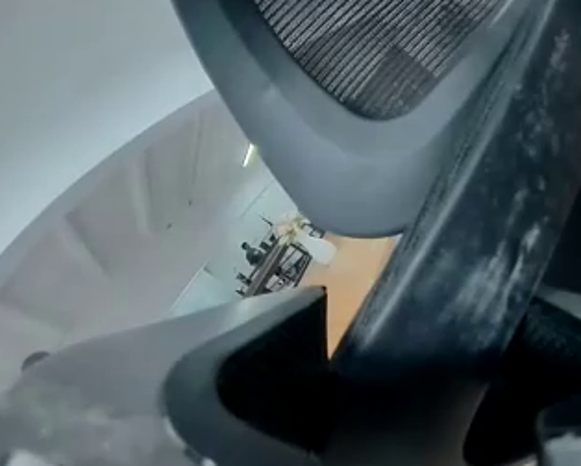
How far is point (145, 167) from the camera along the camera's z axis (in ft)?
15.469

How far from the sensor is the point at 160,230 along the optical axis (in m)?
6.354

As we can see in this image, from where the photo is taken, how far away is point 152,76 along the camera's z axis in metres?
2.073

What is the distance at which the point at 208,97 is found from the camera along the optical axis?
87.87 inches

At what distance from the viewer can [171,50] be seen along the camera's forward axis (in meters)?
2.234

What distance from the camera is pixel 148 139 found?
1.983m

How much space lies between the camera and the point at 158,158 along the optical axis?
15.769 ft
